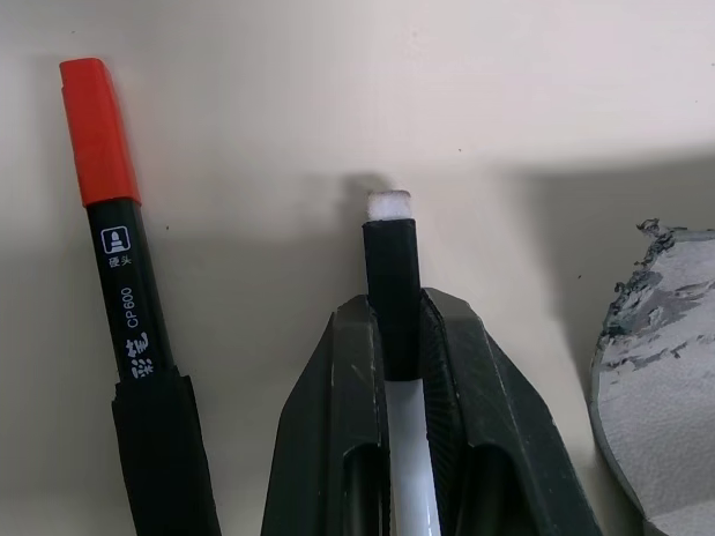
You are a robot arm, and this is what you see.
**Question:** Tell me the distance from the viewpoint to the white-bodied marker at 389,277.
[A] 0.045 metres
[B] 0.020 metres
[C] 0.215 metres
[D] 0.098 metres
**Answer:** D

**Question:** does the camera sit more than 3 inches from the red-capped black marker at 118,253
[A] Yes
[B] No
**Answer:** A

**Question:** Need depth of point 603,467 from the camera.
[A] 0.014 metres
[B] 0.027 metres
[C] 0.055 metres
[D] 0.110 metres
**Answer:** D

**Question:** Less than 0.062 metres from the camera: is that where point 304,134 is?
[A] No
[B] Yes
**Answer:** A

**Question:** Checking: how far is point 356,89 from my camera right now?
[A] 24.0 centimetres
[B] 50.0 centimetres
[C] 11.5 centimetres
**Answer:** C

